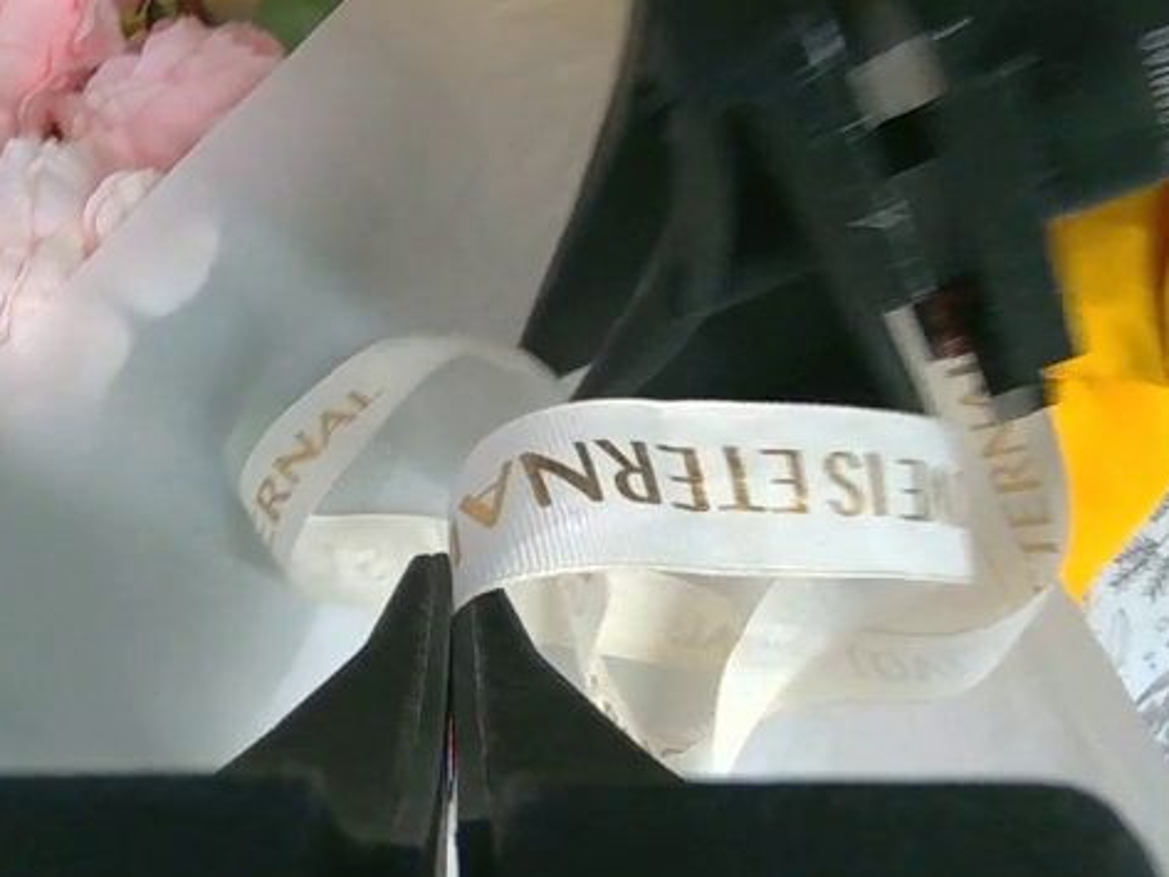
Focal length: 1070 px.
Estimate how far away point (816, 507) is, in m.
0.14
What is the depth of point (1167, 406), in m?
0.36
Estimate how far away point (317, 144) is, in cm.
23.0
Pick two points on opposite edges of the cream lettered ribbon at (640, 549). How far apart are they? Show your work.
Actual size ≈ 14.2 cm
Edges: (283, 566), (1066, 530)
Size in the image = √((1066 - 283)² + (566 - 530)²) = 784 px
